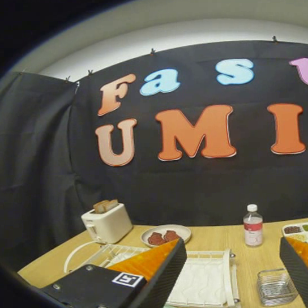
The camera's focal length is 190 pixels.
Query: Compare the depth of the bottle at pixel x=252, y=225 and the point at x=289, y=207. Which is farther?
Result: the point at x=289, y=207
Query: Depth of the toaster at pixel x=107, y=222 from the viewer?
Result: 70.8cm
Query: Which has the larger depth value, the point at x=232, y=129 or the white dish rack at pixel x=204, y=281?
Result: the point at x=232, y=129
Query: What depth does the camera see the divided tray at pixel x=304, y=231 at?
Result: 44.5cm
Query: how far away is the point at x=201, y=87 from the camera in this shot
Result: 82.7cm
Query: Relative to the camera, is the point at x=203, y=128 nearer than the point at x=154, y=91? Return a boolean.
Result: true
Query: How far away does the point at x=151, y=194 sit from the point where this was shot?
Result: 92.7cm
